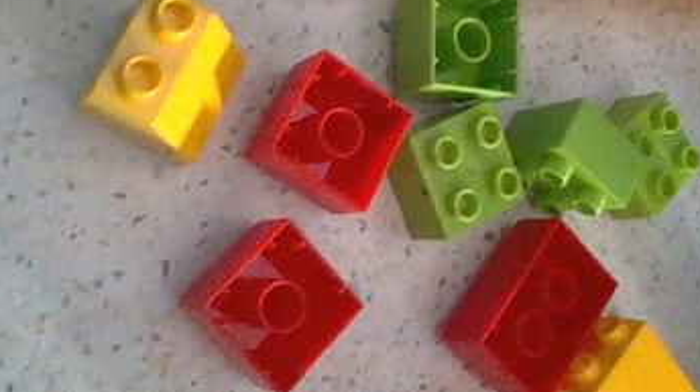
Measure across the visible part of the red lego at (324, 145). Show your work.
Physical size ≈ 3.4 cm
Opposite edges: (298, 189), (365, 80)
Size in pixels = √((365 - 298)² + (189 - 80)²) = 128 px
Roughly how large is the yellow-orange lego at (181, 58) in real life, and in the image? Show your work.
Physical size ≈ 3.3 cm
Opposite edges: (138, 133), (209, 10)
Size in pixels = √((209 - 138)² + (133 - 10)²) = 142 px
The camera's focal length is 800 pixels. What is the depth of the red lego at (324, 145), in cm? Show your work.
Depth = focal length × physical size / size in pixels = 800 × 3.4 / 128 = 21.2 cm
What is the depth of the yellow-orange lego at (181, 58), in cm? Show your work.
Depth = focal length × physical size / size in pixels = 800 × 3.3 / 142 = 18.6 cm
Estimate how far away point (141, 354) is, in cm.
20.0
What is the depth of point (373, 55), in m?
0.239
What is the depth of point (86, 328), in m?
0.194
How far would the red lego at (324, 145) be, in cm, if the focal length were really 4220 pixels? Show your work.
Depth = focal length × physical size / size in pixels = 4220 × 3.4 / 128 = 112.1 cm
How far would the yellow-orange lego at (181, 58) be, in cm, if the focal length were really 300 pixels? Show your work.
Depth = focal length × physical size / size in pixels = 300 × 3.3 / 142 = 7.0 cm
